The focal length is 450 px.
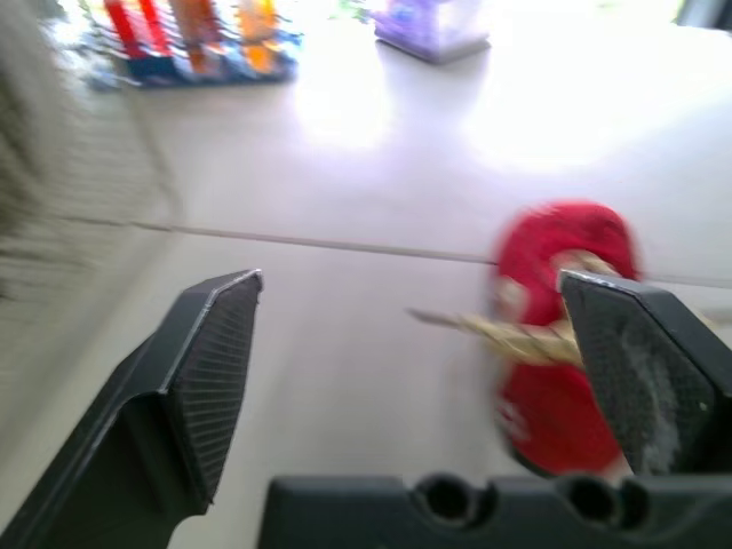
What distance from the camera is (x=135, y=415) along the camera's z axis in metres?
0.059

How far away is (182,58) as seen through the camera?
46.0 centimetres

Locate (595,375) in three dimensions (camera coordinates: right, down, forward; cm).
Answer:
(4.4, 1.9, 8.5)

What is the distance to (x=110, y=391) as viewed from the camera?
2.38 inches

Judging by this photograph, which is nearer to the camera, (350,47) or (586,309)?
(586,309)

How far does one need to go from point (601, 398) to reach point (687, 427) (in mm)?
21

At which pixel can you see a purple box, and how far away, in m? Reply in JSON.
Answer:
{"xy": [430, 24], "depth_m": 0.452}

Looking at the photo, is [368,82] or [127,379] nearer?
[127,379]

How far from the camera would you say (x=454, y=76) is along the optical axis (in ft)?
1.549

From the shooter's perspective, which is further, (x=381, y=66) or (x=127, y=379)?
(x=381, y=66)

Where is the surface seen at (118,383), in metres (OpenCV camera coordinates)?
(-0.034, 0.015, 0.061)

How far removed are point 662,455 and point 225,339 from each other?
0.073 m

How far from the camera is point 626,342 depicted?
0.077 meters

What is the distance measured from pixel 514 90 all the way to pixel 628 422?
437 mm

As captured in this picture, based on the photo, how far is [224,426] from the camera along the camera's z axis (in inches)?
3.08

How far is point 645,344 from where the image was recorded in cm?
7.1

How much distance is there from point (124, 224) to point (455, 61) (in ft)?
1.254

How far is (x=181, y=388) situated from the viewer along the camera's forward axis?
0.063 metres
